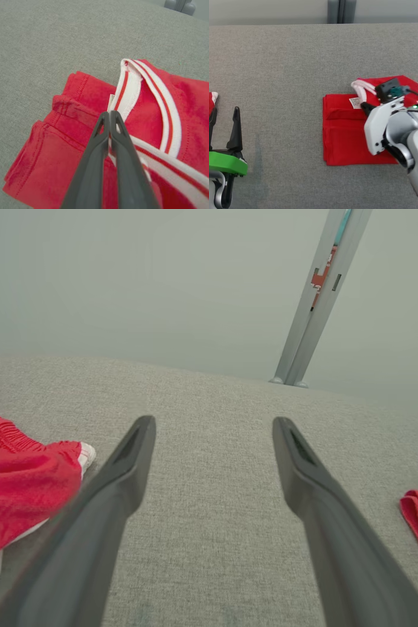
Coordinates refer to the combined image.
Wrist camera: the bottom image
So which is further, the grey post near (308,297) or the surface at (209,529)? grey post near (308,297)
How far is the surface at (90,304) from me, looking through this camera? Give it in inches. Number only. 25.2
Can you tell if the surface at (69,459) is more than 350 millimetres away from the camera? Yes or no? no
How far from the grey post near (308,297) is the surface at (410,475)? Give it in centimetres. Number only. 47.2
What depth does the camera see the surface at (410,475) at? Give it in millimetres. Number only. 294
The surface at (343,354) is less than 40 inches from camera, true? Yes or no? yes
